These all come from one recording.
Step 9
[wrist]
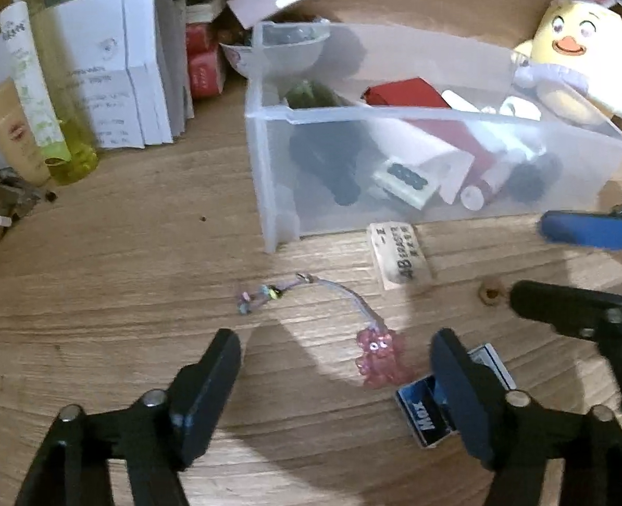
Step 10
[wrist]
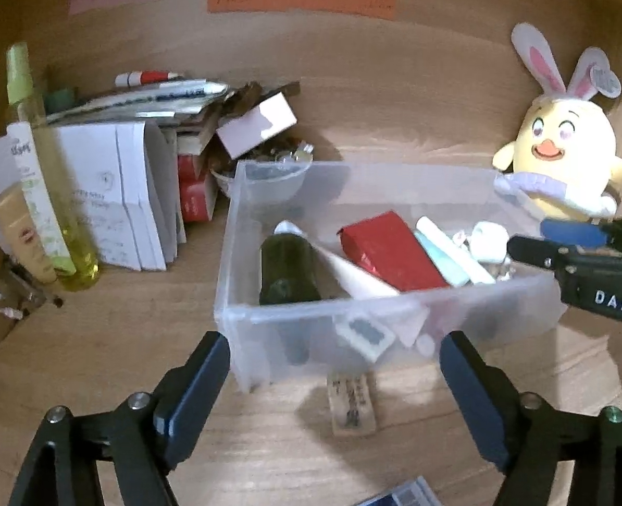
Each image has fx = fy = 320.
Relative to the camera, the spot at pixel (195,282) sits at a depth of 25.8 cm.
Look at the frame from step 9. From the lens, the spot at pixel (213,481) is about 9.8 cm away.
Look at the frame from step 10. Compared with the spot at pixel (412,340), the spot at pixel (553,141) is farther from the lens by 11.4 cm.
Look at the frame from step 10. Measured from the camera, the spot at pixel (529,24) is 26.9 cm away.
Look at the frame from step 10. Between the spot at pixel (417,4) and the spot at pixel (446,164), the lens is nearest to the spot at pixel (417,4).
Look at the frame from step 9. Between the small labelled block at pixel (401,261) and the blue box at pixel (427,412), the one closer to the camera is the blue box.
